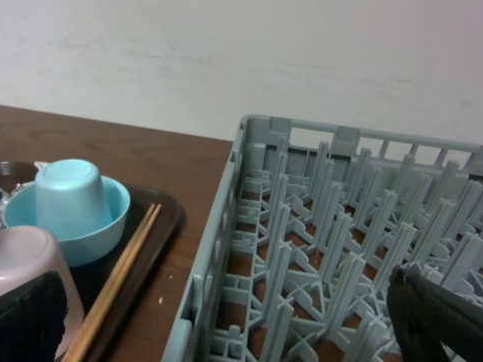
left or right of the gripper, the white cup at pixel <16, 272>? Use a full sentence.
The lateral correction needed for the white cup at pixel <16, 272> is to the left.
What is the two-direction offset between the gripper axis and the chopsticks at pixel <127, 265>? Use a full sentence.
To line the gripper up with the chopsticks at pixel <127, 265> in its own frame, it should move 9.0 centimeters left and 13.5 centimeters down.
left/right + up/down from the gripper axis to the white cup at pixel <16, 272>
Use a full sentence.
The sideways and vertical offset from the gripper's axis to the white cup at pixel <16, 272> is 12.9 centimeters left and 6.7 centimeters down.
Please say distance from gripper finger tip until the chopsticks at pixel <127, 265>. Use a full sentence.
The chopsticks at pixel <127, 265> sit 24.1 centimeters from the gripper's fingertips.
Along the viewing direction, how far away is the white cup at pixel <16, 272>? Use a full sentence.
From the viewpoint of this photo, the white cup at pixel <16, 272> is 20.4 centimeters away.
